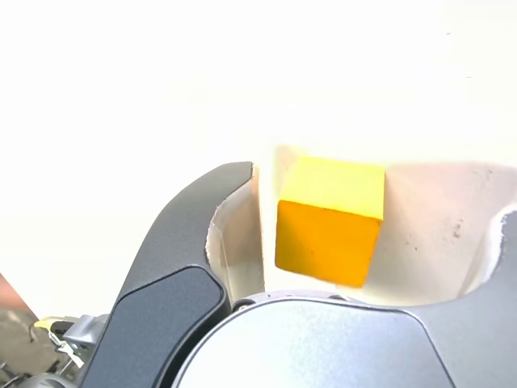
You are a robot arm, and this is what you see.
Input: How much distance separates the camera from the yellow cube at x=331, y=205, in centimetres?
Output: 12.3
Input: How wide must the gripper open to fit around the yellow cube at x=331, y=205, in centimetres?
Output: 3.9
